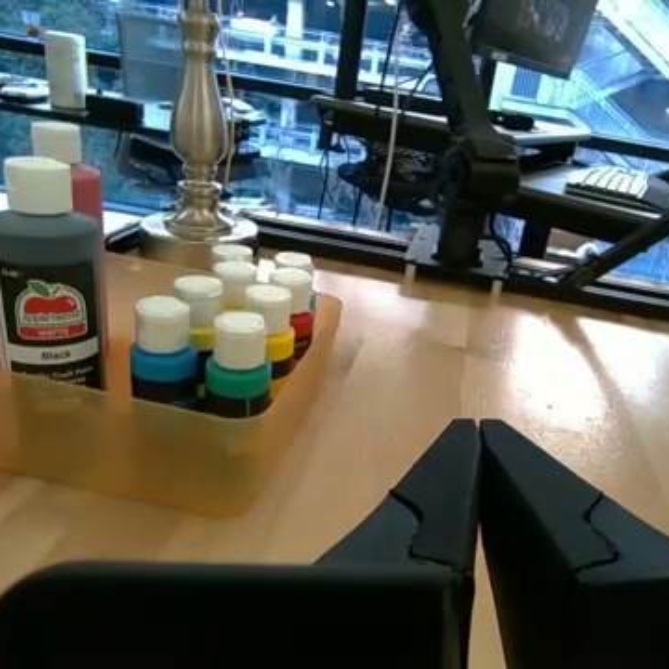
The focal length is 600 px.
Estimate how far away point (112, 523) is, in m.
0.306
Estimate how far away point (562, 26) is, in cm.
135.1
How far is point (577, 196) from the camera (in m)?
1.073
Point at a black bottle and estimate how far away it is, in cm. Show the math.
Position in the image: (45, 279)
Opposite edges: (40, 156), (46, 378)
Size in the image = √((46 - 40)² + (378 - 156)²) = 222 px
Real size ≈ 10.8 cm
Distance = focal length · real size / size in the image = 600 · 10.8 / 222 = 29.2 cm
